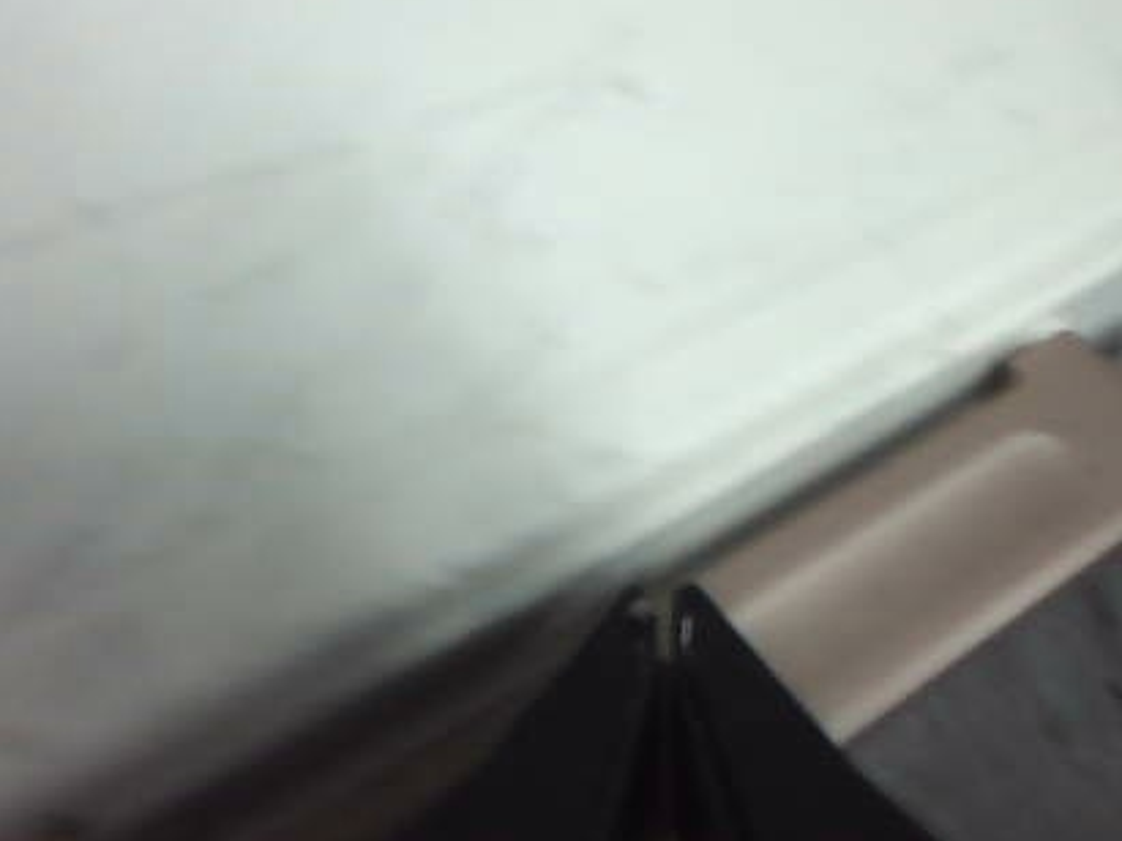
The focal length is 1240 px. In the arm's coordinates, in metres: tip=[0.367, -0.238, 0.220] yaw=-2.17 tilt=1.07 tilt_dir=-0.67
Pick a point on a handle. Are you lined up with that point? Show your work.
Handle: pixel (973, 533)
Where the gripper would land, going straight down: (664, 579)
Offset right in the image ≈ 0.035 m
Offset up in the image ≈ 0.008 m
Image right, in the arm's axes = (cos(yaw), sin(yaw)) = (cos(-2.17), sin(-2.17)) = (-0.564, -0.826)
Image up, in the arm's axes = (-sin(yaw), cos(yaw)) = (0.826, -0.564)
Move = offset right · image right + offset up · image up = 0.035 · (-0.564, -0.826) + 0.008 · (0.826, -0.564) = (-0.013, -0.033) m
Target = tip + move = (0.367, -0.238) + (-0.013, -0.033) = (0.354, -0.271) m
Distance to move = √((-0.013)² + (-0.033)²) = 0.035 m
Lined up (within 0.02 m)? 0.035 ≥ 0.02, so no
